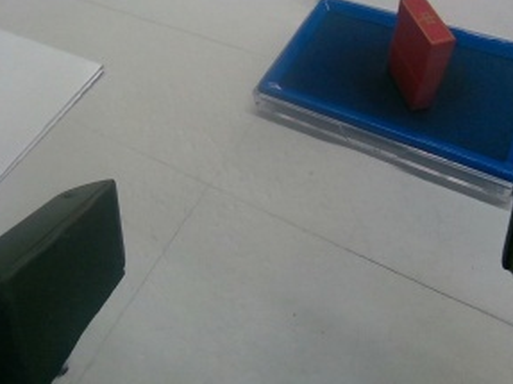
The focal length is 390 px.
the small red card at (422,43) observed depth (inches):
6.4
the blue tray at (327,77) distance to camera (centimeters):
20.9
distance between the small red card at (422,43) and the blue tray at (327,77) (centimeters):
5.7
